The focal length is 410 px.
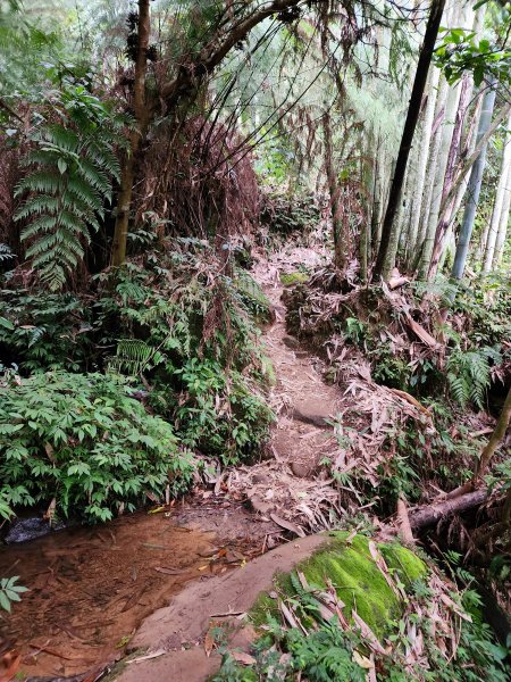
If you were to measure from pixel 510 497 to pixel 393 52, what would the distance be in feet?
13.5

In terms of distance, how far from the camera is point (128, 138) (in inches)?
143

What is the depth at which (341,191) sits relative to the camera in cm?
556

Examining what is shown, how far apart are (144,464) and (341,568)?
154cm

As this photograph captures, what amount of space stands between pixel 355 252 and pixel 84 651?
5.63 meters

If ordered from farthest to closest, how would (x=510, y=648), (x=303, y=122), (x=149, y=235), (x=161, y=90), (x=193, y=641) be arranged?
1. (x=303, y=122)
2. (x=149, y=235)
3. (x=161, y=90)
4. (x=510, y=648)
5. (x=193, y=641)

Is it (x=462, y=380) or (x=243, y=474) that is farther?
(x=462, y=380)

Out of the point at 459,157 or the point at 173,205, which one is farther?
the point at 459,157

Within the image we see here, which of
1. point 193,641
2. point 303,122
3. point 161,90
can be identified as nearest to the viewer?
point 193,641

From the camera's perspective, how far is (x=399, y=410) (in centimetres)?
449

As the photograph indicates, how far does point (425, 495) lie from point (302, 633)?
257 cm

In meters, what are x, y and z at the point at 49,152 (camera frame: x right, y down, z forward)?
(-1.63, -1.49, 3.27)

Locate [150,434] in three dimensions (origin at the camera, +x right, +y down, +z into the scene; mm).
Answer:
(-819, 730, 3217)

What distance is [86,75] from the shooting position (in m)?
3.54

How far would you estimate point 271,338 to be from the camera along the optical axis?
5.81 metres

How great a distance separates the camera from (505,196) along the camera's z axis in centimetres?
808

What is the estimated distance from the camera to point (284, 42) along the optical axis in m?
4.16

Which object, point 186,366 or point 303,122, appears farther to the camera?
point 303,122

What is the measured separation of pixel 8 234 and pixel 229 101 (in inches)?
117

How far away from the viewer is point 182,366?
13.1 feet

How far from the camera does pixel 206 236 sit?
5180 mm

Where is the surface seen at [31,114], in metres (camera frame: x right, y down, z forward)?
(-1.93, -1.95, 3.56)

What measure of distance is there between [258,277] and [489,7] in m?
4.25
